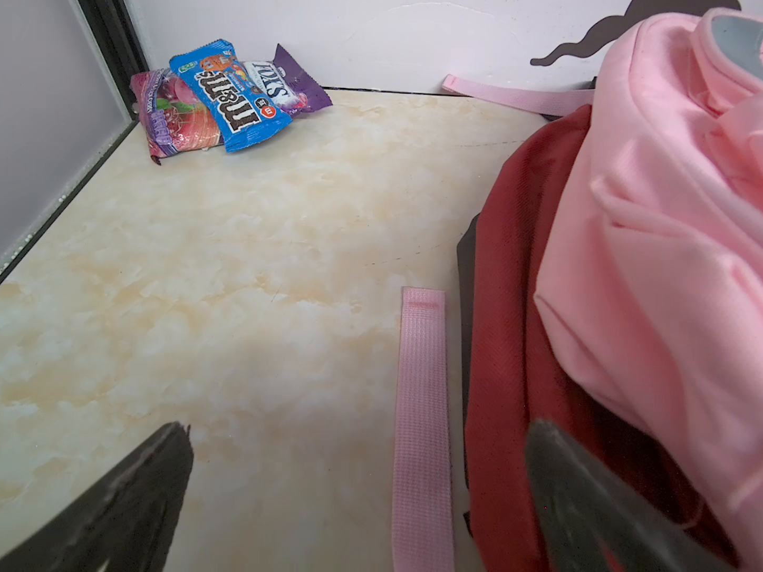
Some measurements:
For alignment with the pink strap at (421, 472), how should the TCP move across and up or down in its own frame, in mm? Go 32 mm to the right and 68 mm down.
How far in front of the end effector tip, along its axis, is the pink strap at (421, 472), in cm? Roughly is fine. Approx. 4 cm.
